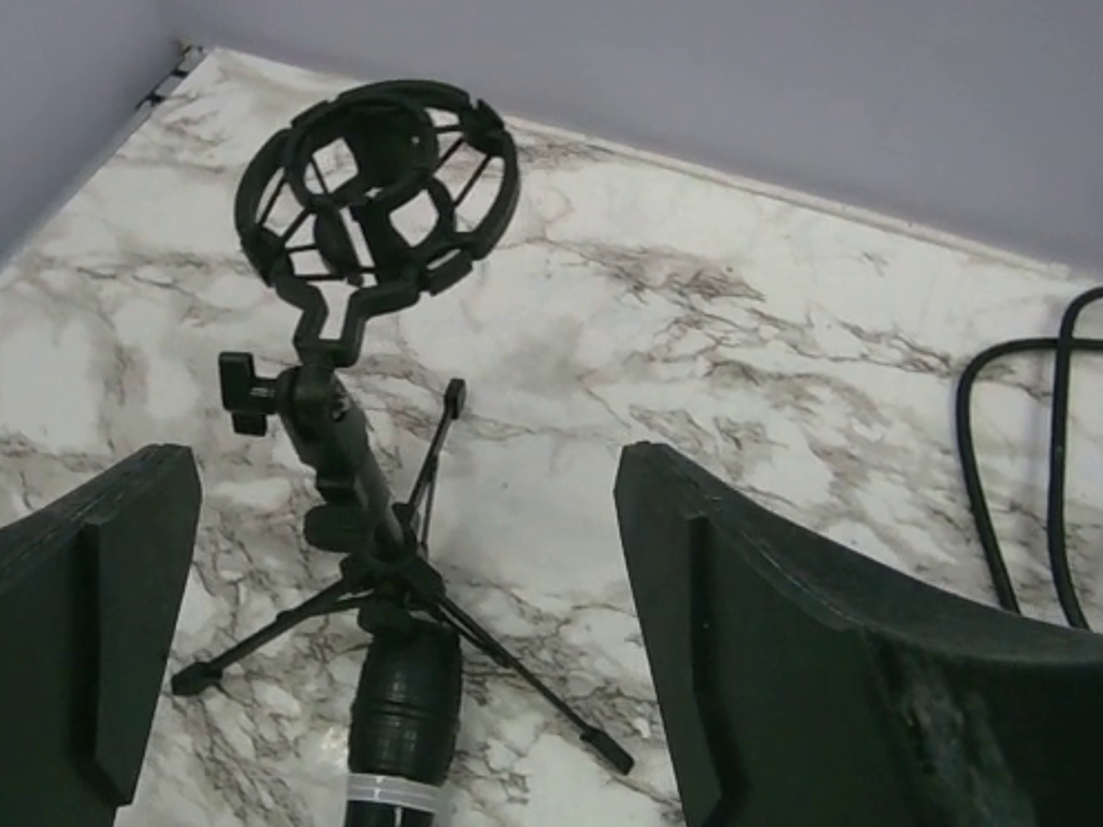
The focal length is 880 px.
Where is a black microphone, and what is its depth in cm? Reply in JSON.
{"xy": [408, 687], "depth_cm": 34.4}
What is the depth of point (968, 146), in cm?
43.9
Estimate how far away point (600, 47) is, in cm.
50.5
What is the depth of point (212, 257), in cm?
54.1
